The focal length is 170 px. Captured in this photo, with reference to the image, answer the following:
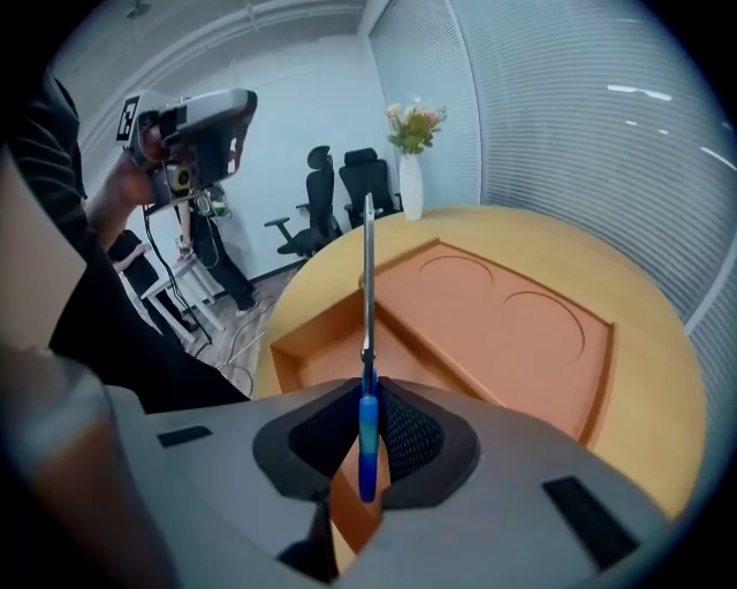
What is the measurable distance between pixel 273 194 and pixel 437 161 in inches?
65.72

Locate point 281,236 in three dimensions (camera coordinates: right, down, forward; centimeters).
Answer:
(-106.9, -69.7, 192.8)

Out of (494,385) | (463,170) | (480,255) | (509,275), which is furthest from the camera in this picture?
(463,170)

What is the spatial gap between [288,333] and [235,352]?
1492mm

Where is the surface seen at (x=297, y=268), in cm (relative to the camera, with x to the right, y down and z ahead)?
(-93.2, -32.5, 214.9)

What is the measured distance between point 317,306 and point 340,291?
0.049 m

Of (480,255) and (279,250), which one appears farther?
(279,250)

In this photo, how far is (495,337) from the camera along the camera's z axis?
119mm

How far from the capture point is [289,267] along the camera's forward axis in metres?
2.162

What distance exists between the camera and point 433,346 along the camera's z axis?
0.425 feet

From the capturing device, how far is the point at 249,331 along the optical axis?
1.359 m

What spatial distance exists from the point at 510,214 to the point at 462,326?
656 millimetres

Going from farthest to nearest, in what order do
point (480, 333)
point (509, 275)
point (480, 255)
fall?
point (480, 255) → point (509, 275) → point (480, 333)

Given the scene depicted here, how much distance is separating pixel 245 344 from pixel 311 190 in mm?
1338

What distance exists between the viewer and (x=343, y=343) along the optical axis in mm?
216

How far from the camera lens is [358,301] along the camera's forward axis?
0.686ft

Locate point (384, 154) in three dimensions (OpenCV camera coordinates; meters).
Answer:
(0.161, -1.549, 1.633)

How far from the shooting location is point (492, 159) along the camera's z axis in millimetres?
649

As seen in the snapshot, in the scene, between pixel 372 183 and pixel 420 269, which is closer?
pixel 420 269

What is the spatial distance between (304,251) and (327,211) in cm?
44.3

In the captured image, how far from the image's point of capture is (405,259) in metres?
0.223

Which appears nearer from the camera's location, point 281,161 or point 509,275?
point 509,275

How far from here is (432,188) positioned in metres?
1.234
